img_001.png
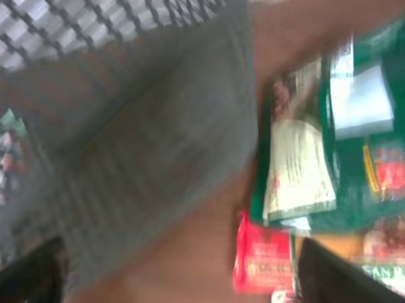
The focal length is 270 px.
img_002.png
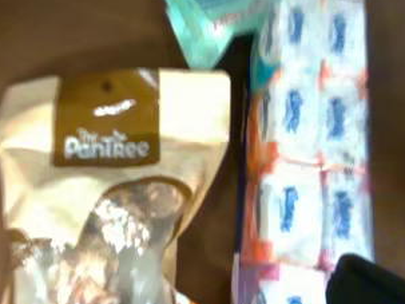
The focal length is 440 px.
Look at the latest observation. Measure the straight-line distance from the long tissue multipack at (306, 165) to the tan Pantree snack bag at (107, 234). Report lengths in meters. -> 0.117 m
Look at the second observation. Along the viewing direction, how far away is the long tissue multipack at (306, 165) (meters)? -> 0.245 m
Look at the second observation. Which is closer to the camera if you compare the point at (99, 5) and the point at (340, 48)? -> The point at (340, 48)
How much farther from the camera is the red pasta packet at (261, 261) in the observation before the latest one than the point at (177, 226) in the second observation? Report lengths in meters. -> 0.049 m
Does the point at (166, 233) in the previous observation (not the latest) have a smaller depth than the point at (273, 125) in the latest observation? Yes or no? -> No
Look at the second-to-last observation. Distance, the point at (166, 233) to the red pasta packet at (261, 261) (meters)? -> 0.141 m
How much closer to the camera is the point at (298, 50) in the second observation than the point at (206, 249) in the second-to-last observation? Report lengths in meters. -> 0.108 m
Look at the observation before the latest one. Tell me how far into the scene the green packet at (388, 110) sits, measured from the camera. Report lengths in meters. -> 0.251 m
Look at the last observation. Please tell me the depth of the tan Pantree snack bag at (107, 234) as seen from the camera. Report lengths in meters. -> 0.250 m
